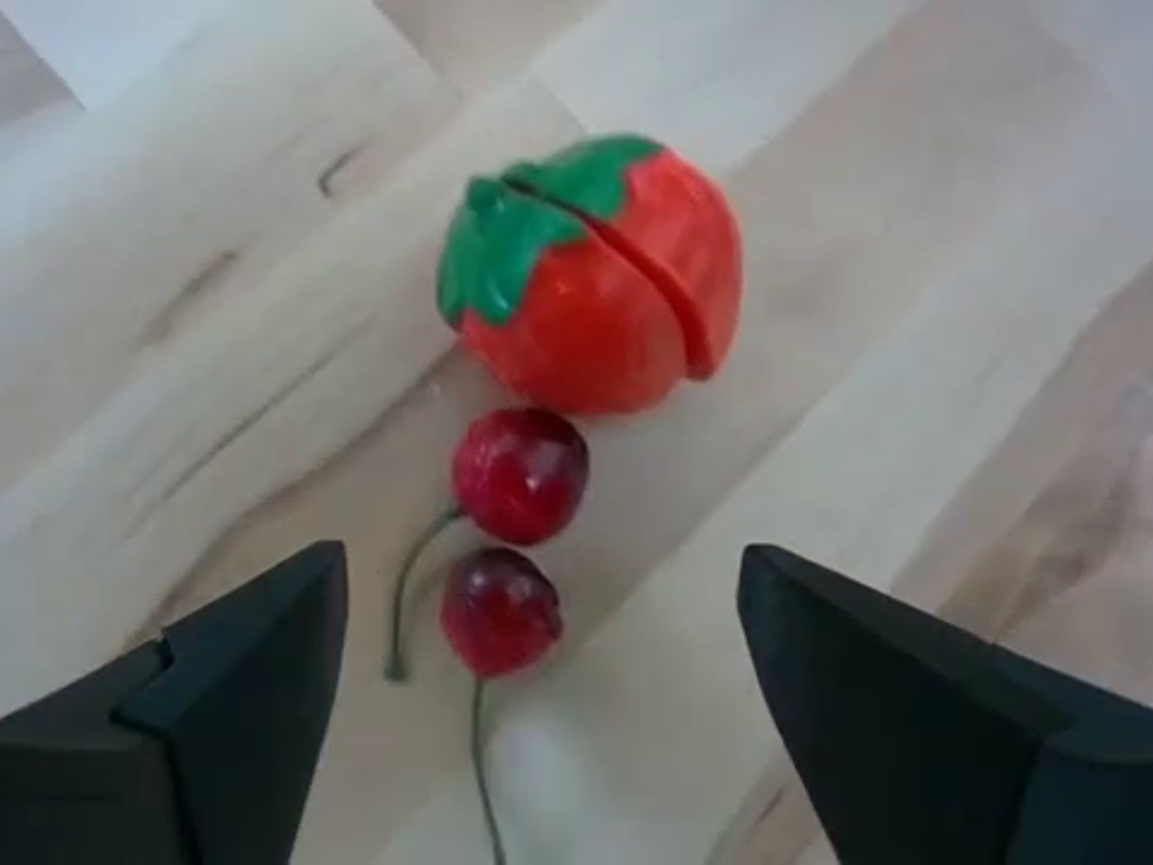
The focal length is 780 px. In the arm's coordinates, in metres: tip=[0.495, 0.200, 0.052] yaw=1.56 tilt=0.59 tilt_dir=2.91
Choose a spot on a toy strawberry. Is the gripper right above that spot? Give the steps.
Toy strawberry: at (594, 272)
Going straight down, the gripper lands at: (525, 580)
Error right in the picture ≈ 0.005 m
Error up in the picture ≈ 0.041 m
Picture right, in the arm's axes = (cos(yaw), sin(yaw)) = (cos(1.56), sin(1.56)) = (0.011, 1.000)
Picture up, in the arm's axes = (-sin(yaw), cos(yaw)) = (-1.000, 0.011)
Move = error right × picture right + error up × picture up = 0.005 × (0.011, 1.000) + 0.041 × (-1.000, 0.011) = (-0.041, 0.005) m
Target = tip + move = (0.495, 0.200) + (-0.041, 0.005) = (0.454, 0.205) m
Distance to move = √((-0.041)² + 0.005²) = 0.041 m
Lined up (within 0.02 m)? 0.041 ≥ 0.02, so no
